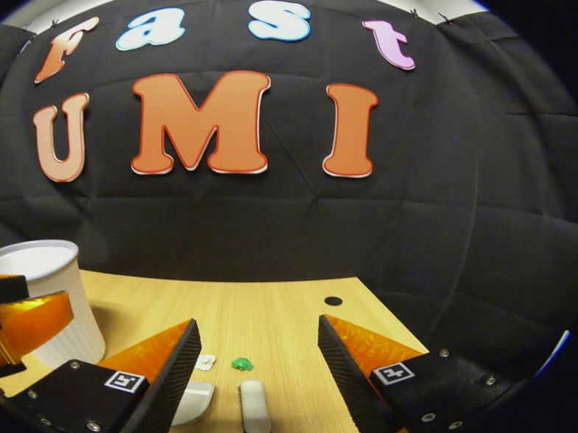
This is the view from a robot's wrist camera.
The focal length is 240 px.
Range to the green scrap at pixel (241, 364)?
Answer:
0.33 m from the camera.
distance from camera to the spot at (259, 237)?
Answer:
Roughly 0.59 m.
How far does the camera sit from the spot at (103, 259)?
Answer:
That's 0.52 m.
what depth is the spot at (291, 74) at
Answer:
Roughly 0.47 m.
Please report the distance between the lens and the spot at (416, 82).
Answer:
0.52 m, roughly.
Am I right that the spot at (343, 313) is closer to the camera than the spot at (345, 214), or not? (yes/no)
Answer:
Yes.
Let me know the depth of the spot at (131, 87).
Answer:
Its depth is about 0.40 m.
